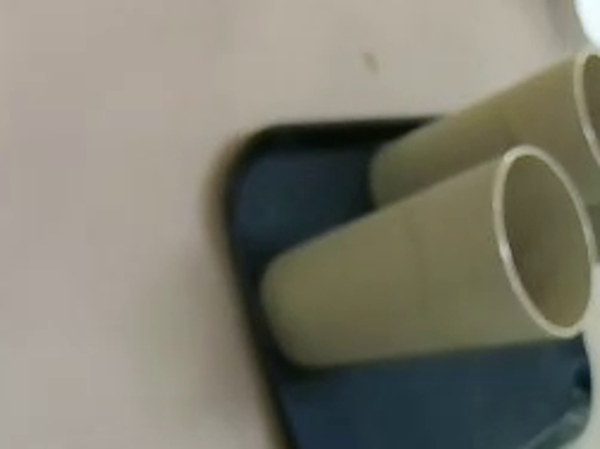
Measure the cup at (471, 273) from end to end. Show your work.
Actual span ≈ 16.6 cm
Edge pixels: (287, 354), (587, 223)
Apparent span = √((587 − 287)² + (354 − 223)²) = 327 px
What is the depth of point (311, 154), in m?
0.51
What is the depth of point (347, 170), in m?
0.53
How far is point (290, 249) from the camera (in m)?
0.45
